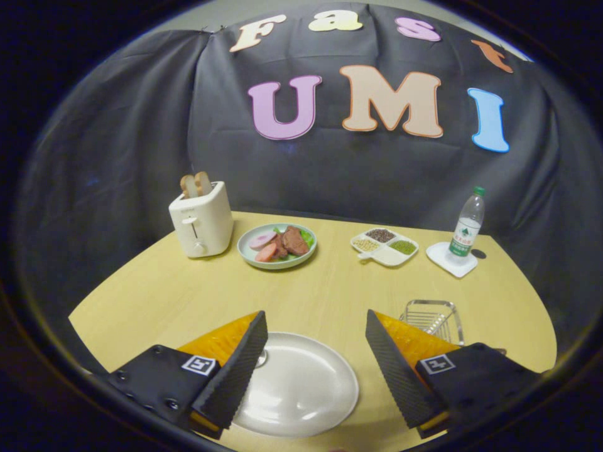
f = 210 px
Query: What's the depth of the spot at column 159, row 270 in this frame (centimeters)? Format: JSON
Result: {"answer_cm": 45.5}
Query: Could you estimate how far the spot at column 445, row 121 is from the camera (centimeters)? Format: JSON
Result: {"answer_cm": 46.9}
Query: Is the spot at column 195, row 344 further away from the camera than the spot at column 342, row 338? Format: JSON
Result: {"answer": false}
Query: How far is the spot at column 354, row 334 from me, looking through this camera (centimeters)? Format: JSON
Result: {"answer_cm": 27.8}
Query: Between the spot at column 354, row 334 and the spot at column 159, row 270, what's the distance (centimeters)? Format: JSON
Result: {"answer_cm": 51.3}
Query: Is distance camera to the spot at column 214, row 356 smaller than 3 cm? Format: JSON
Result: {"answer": false}
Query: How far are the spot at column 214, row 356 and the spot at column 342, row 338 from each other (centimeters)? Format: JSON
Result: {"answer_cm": 26.0}
